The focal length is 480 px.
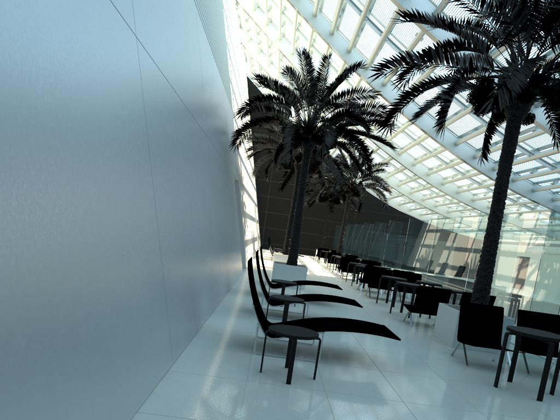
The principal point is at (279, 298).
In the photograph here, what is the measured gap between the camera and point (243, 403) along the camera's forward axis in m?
4.25

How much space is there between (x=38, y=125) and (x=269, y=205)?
36.4 metres

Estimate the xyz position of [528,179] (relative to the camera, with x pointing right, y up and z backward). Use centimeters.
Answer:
(977, 471, -1878)

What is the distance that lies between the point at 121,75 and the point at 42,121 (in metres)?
1.75

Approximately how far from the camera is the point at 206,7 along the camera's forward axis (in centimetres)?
1147

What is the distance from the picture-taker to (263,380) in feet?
16.3

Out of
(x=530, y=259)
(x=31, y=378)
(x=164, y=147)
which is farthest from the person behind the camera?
(x=530, y=259)

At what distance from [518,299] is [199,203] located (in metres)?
6.57

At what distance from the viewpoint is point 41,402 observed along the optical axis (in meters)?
2.31

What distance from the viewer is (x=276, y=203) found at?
126 ft

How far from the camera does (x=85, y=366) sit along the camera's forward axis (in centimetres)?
284

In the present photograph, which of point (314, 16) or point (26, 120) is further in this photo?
point (314, 16)

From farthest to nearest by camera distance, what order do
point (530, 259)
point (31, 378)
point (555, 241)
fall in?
point (530, 259), point (555, 241), point (31, 378)

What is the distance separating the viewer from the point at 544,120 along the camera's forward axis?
538 inches

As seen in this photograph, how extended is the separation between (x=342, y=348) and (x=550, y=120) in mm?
6905

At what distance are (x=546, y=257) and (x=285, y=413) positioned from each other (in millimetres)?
6207

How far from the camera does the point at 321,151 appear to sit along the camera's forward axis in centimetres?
1216

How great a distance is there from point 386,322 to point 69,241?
26.3 ft

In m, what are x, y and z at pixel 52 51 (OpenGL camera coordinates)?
(-1.31, 1.42, -2.74)

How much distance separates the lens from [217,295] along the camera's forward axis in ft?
30.0

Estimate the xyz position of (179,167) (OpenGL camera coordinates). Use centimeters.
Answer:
(-133, 174, -633)

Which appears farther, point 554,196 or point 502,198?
point 554,196

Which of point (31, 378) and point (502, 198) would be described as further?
point (502, 198)
